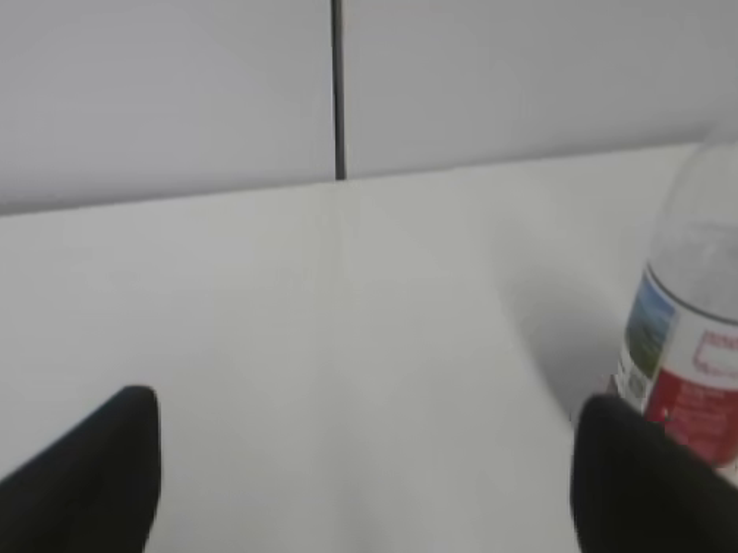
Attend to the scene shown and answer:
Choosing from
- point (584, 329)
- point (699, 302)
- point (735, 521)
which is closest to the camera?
point (735, 521)

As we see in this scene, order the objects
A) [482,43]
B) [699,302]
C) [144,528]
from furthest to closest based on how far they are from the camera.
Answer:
[482,43], [699,302], [144,528]

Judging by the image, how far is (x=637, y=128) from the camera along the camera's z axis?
62.4cm

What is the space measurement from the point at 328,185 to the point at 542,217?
17.0cm

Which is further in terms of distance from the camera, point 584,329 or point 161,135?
point 161,135

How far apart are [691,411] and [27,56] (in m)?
0.47

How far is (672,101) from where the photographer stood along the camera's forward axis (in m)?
0.61

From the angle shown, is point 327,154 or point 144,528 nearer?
point 144,528

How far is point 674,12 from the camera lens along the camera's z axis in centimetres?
56.2

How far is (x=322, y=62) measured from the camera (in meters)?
0.53

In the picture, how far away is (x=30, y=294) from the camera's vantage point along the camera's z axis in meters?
0.47

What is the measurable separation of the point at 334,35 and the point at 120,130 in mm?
177

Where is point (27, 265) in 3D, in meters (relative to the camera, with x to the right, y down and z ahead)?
(-0.235, -0.008, 0.496)

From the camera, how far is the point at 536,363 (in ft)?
1.35

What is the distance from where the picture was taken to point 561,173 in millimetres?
585

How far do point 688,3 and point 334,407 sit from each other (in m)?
0.43

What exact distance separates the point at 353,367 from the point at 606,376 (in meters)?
0.14

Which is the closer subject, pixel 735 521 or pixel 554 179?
pixel 735 521

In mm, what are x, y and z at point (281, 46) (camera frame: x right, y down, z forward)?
(-64, -169, 519)

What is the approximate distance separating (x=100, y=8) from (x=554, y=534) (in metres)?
0.43

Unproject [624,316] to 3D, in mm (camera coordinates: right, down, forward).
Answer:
(155, 24, 442)

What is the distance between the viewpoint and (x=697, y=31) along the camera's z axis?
1.892ft

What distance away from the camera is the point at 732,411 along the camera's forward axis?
29.2 centimetres
